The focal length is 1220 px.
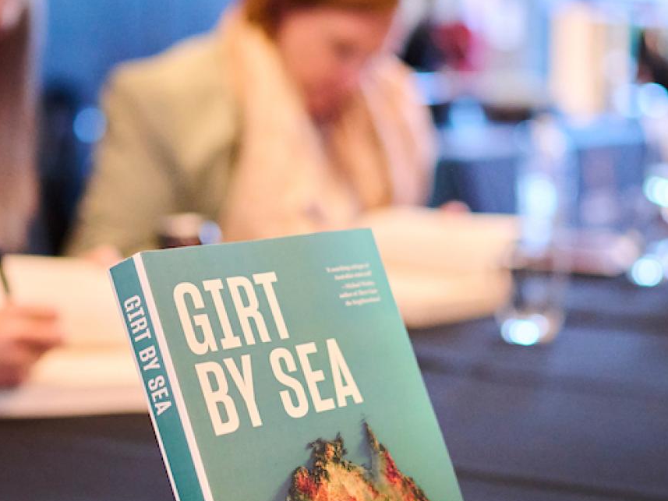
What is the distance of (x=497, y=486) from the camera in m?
0.95

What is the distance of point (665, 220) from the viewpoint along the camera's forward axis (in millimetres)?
2324

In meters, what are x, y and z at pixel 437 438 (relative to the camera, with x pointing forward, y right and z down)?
(0.63, 0.05, 0.10)

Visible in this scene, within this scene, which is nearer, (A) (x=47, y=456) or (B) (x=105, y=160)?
(A) (x=47, y=456)

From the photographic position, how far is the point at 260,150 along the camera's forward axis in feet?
7.52

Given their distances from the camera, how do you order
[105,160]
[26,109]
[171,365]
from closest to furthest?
[171,365] < [26,109] < [105,160]

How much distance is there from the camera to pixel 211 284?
1.87 ft

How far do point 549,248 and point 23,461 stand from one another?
990 millimetres

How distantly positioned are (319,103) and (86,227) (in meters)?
0.52

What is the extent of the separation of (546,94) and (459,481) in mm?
4868

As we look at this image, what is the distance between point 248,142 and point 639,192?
773 mm

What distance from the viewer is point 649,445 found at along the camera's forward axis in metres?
1.08

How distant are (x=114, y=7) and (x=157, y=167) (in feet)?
5.19

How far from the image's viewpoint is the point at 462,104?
17.1ft

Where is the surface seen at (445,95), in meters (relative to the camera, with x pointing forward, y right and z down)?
(5.13, 0.47, -0.65)

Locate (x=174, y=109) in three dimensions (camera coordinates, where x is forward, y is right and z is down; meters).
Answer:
(2.35, -0.30, -0.27)

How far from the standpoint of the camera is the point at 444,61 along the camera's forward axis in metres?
5.05

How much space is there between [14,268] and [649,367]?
2.39 feet

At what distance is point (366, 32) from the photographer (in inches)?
90.5

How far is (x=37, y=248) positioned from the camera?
9.20ft

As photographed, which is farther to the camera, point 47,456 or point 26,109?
point 26,109

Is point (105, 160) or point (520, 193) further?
point (520, 193)

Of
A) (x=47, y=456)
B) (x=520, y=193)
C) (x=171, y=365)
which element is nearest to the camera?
(x=171, y=365)
